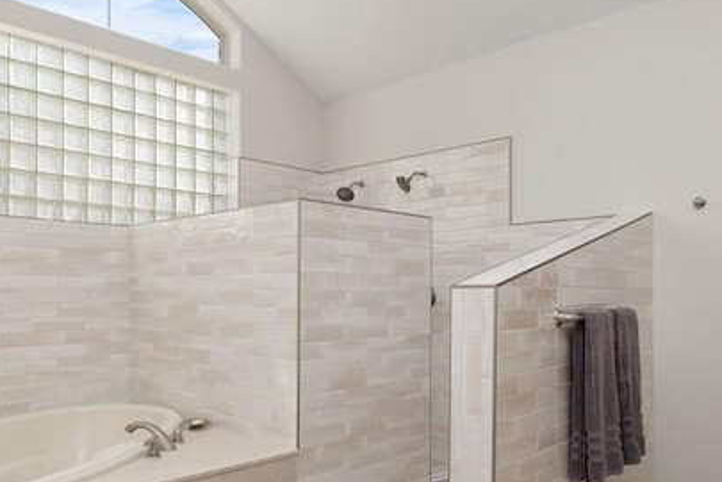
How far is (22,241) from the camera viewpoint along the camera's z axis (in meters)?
3.09

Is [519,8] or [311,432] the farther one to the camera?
[519,8]

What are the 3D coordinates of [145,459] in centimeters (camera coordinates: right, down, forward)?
(-85, 86, 225)

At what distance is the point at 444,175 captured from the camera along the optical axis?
13.2 feet

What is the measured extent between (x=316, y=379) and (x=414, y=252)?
901 mm

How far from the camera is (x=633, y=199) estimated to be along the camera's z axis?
3262mm

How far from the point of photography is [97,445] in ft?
9.78

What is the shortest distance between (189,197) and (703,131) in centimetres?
291

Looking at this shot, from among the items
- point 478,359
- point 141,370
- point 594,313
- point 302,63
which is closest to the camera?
point 478,359

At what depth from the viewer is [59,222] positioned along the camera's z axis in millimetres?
3258

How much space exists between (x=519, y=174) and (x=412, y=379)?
142cm

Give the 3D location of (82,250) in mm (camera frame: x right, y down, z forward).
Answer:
(-1601, 56, 3345)

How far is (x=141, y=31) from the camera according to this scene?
3752mm

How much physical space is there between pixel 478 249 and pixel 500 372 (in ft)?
6.18

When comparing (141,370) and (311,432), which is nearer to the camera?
(311,432)

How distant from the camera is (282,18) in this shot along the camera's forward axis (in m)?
4.13

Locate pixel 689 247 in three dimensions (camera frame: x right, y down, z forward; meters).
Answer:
(1.58, 0.04, 3.08)

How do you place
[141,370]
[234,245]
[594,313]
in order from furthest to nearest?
[141,370]
[234,245]
[594,313]

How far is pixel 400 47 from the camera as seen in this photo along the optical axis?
13.3 ft

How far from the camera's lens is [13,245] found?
3.05 metres

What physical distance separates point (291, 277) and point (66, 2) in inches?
87.0

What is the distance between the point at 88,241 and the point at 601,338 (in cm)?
271
